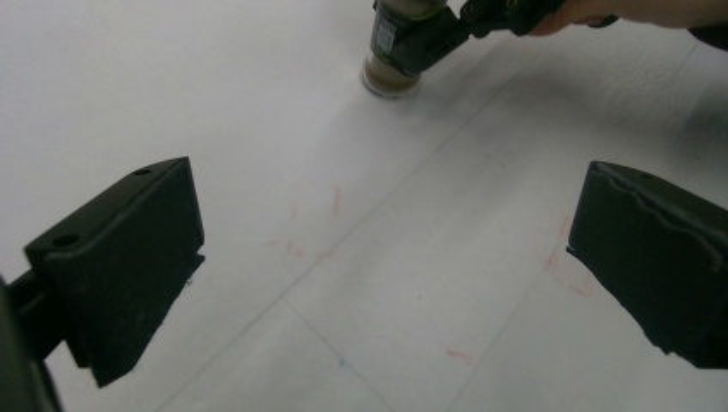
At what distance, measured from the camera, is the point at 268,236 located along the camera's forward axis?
19.5cm

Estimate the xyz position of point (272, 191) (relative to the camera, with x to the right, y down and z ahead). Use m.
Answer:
(-0.051, -0.008, 0.207)

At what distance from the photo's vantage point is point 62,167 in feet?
0.64

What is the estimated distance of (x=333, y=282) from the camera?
18.9cm

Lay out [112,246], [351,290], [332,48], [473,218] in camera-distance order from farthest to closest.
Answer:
[332,48] > [473,218] > [351,290] > [112,246]

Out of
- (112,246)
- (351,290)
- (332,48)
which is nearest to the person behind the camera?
(112,246)

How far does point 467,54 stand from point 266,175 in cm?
18.1

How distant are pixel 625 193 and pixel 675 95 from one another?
1.015ft

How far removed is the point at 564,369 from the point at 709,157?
211mm

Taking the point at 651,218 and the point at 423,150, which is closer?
the point at 651,218

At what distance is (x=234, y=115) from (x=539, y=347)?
215 mm

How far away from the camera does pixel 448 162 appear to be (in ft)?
0.77

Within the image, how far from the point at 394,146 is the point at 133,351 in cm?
18.9

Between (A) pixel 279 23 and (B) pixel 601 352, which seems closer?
(B) pixel 601 352

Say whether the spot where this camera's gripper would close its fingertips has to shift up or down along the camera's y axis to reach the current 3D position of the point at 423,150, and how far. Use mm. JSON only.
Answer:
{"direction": "up", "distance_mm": 31}

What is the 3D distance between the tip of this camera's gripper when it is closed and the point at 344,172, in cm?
11.4

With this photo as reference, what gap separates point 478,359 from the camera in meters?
0.18

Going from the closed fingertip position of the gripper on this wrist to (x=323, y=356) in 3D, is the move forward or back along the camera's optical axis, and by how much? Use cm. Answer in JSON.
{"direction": "forward", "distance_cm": 6.4}

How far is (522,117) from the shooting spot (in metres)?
0.26

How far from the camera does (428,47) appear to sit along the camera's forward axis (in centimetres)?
20.4

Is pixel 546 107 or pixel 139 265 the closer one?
pixel 139 265

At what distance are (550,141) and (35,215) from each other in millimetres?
302

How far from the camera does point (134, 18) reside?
252mm

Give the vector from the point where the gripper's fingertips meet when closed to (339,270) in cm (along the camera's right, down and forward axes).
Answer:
(-1.8, 3.8, 8.4)

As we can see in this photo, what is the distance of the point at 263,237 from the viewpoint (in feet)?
0.64

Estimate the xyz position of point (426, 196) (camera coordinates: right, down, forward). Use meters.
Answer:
(0.037, -0.006, 0.220)

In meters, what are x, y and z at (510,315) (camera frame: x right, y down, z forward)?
(0.077, 0.057, 0.194)
